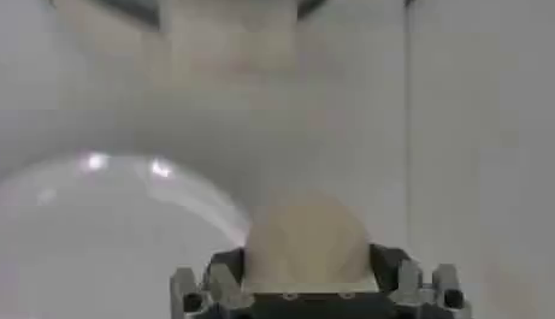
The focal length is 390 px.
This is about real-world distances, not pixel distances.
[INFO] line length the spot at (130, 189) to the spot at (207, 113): 11.2 centimeters
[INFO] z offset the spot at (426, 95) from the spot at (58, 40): 12.1 centimeters
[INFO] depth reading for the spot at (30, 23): 37.4 centimeters
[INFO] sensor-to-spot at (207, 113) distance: 42.5 centimeters
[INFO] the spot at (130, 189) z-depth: 37.4 centimeters
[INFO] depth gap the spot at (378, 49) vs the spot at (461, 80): 7.1 centimeters
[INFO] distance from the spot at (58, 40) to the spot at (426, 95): 42.2 centimeters
